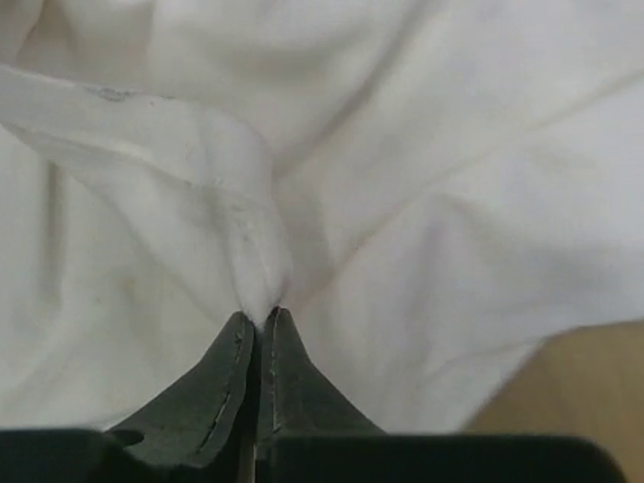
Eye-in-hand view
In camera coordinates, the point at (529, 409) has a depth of 22.3 centimetres.
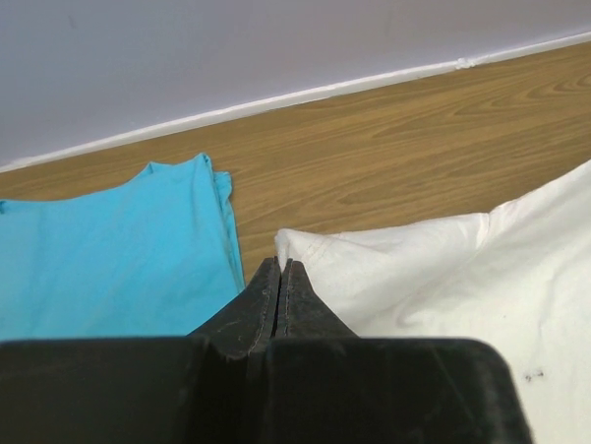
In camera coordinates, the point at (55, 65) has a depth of 36.2 centimetres.
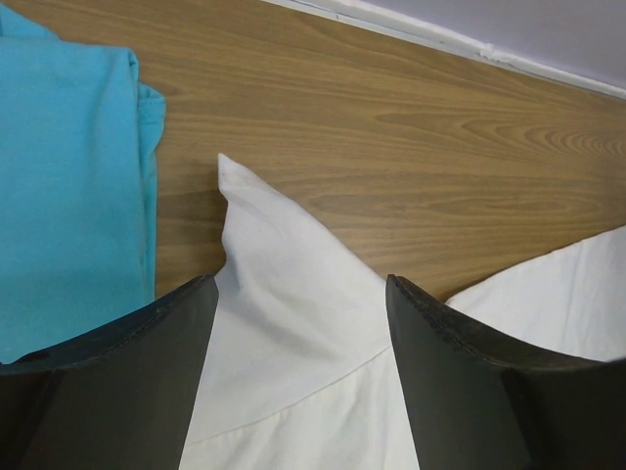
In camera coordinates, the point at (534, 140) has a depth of 39.9 centimetres.
